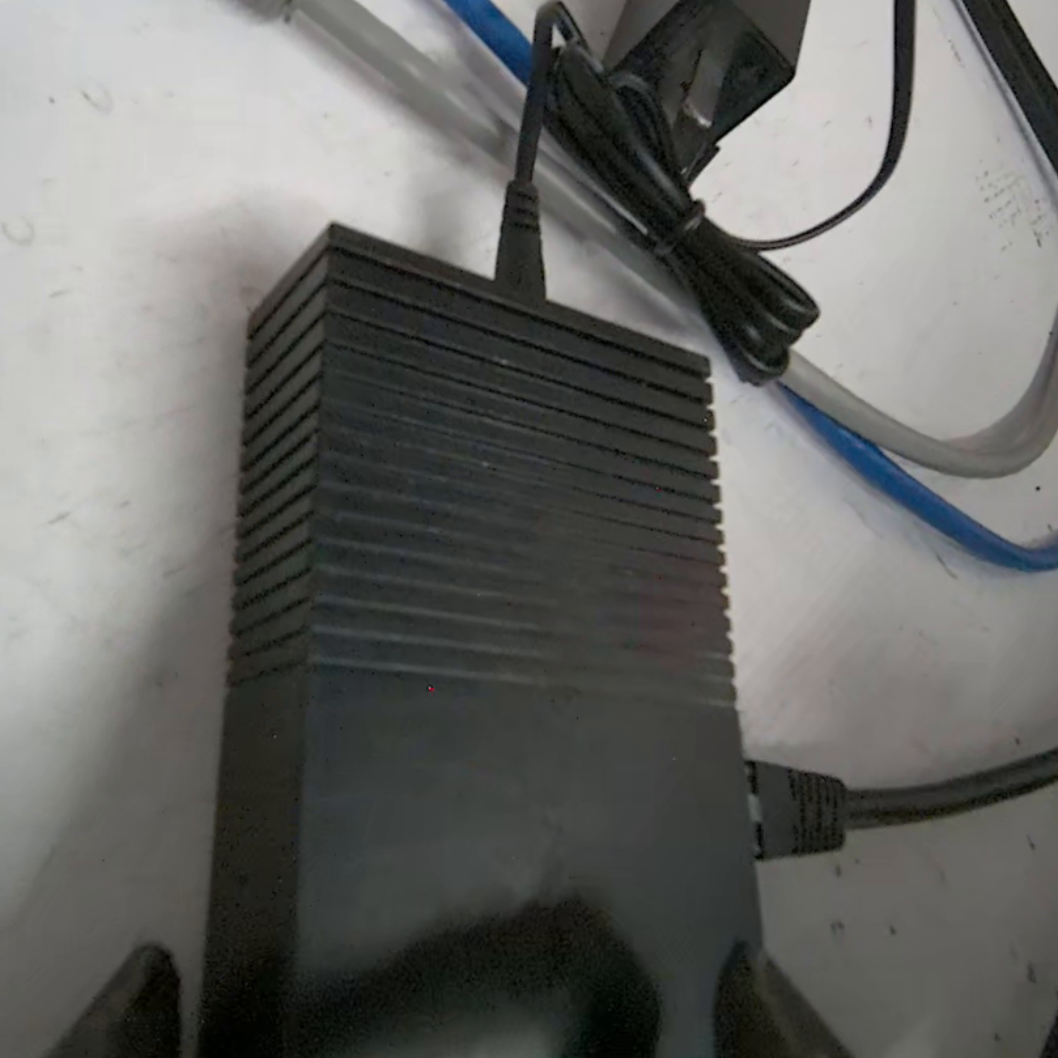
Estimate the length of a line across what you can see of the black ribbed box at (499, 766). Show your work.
Real span ≈ 6.7 cm
Endpoints: (223, 750), (745, 781)
Apparent span = √((745 - 223)² + (781 - 750)²) = 523 px
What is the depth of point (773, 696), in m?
0.163
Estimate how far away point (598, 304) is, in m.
0.165
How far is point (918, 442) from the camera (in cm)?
20.7
